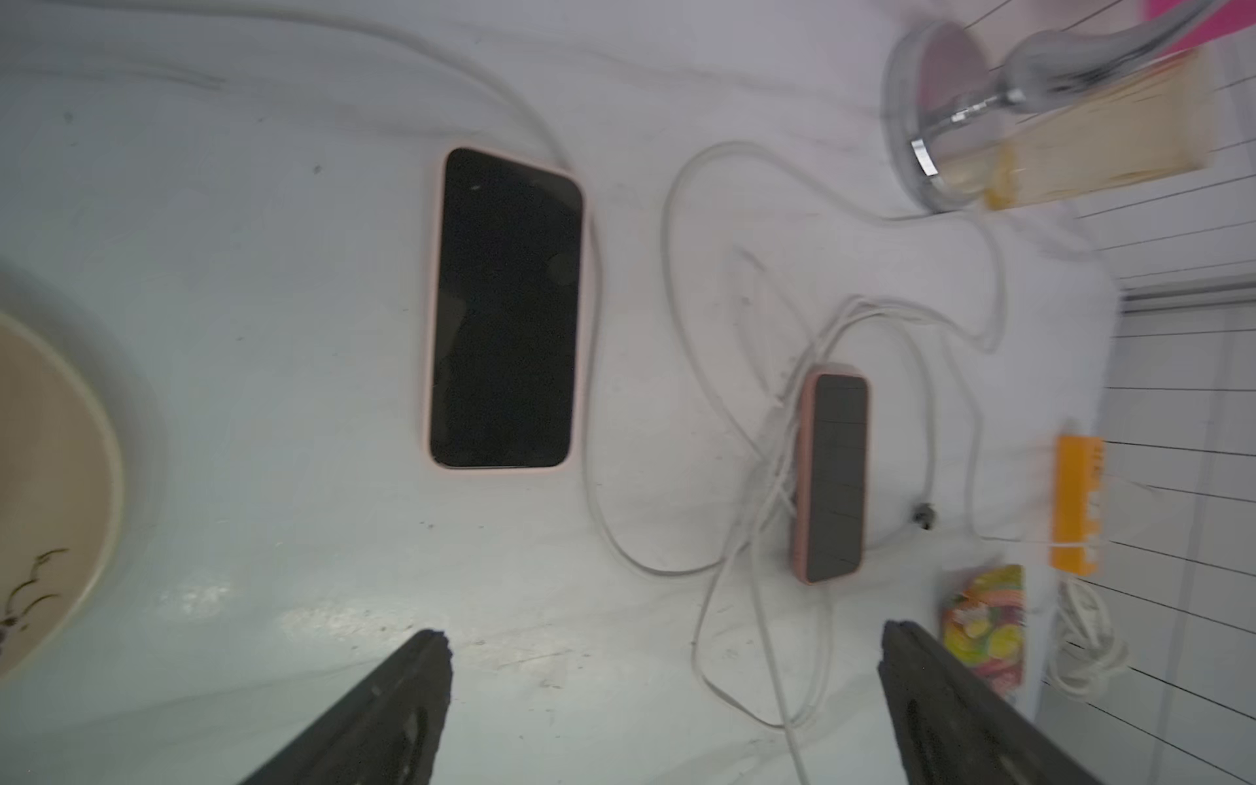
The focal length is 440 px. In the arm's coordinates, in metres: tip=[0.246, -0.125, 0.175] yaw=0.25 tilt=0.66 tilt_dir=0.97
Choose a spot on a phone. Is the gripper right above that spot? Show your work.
Phone: at (505, 309)
Going straight down, the gripper lands at: (493, 481)
Offset right in the picture ≈ 0.006 m
Offset up in the picture ≈ 0.083 m
Picture right, in the arm's axes = (cos(yaw), sin(yaw)) = (cos(0.25), sin(0.25)) = (0.969, 0.247)
Picture up, in the arm's axes = (-sin(yaw), cos(yaw)) = (-0.247, 0.969)
Move = offset right · picture right + offset up · picture up = 0.006 · (0.969, 0.247) + 0.083 · (-0.247, 0.969) = (-0.015, 0.082) m
Target = tip + move = (0.246, -0.125) + (-0.015, 0.082) = (0.231, -0.043) m
Distance to move = √((-0.015)² + 0.082²) = 0.083 m
Lined up (within 0.02 m)? 0.083 ≥ 0.02, so no
